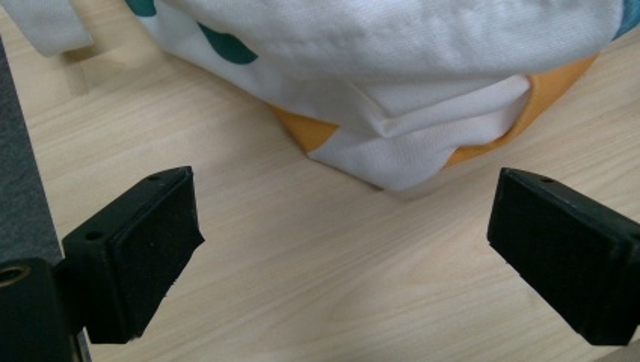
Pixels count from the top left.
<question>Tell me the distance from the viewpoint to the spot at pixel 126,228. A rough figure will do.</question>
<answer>Around 0.07 meters.</answer>
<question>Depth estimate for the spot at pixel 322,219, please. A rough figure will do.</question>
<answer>Looks like 0.17 meters.</answer>
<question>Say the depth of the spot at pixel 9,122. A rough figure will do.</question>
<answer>I'd estimate 0.82 meters.</answer>
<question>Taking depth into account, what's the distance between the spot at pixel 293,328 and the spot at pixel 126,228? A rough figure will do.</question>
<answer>Close to 0.11 meters.</answer>
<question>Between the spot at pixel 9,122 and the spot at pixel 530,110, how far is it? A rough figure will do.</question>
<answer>Around 1.11 meters.</answer>
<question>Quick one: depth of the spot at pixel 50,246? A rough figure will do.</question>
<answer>It's roughly 0.76 meters from the lens.</answer>
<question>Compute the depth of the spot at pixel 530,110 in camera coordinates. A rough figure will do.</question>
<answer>It's about 0.13 meters away.</answer>
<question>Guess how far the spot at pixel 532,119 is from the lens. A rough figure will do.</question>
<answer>I'd say 0.14 meters.</answer>
